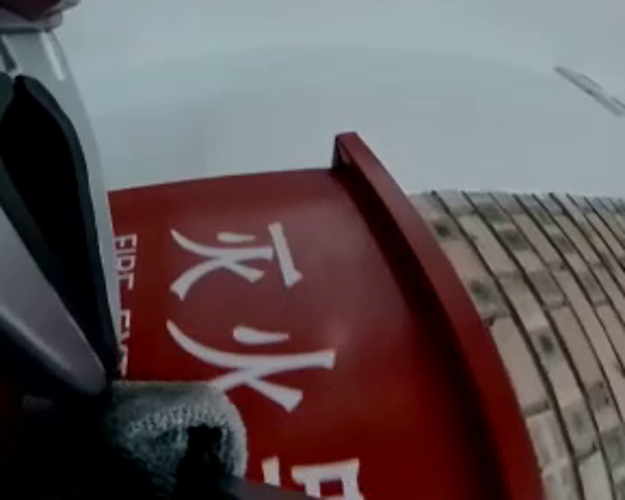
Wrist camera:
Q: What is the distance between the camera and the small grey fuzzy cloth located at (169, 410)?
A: About 8.6 cm
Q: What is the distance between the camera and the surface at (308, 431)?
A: About 11.2 cm
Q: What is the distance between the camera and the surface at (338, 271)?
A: About 16.7 cm
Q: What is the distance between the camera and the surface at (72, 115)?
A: About 8.0 cm
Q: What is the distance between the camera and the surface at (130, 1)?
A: About 38.6 cm
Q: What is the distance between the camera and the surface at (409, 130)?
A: About 52.5 cm
